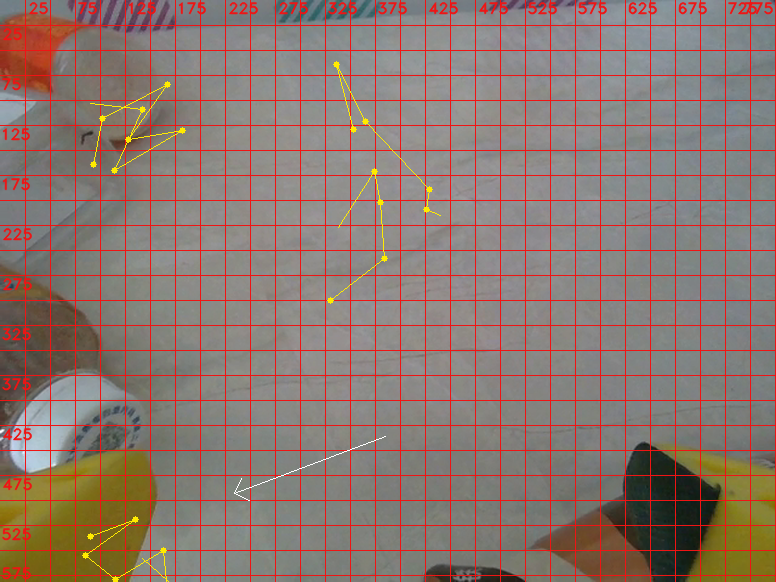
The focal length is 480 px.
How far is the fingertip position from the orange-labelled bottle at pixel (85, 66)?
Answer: about 11.0 in
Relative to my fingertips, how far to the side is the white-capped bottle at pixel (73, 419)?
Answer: 3.4 in to the left
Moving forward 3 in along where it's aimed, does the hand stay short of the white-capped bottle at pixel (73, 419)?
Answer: no
